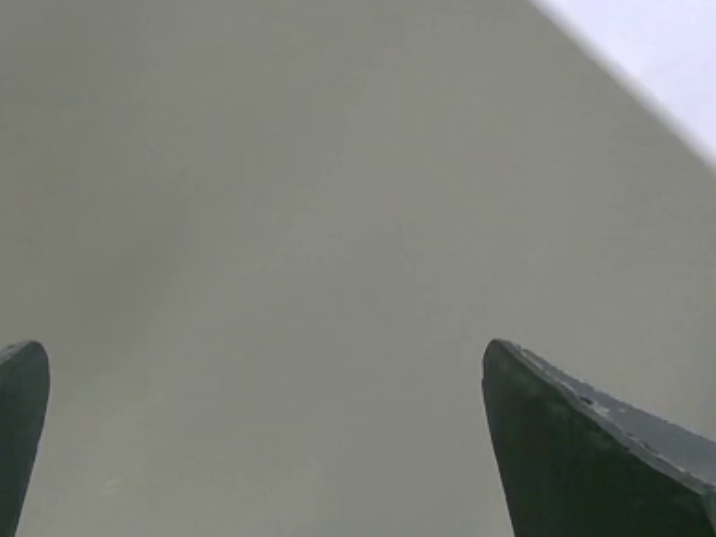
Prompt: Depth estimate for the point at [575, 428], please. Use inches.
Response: Approximately 4.3 inches.

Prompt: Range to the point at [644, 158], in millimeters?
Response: Approximately 580 millimeters.

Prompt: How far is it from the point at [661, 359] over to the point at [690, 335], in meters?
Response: Approximately 0.035 meters.

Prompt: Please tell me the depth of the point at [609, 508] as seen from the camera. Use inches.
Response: Approximately 3.9 inches.

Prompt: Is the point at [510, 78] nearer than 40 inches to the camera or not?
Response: Yes.

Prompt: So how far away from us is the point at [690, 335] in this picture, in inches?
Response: Approximately 22.2 inches.

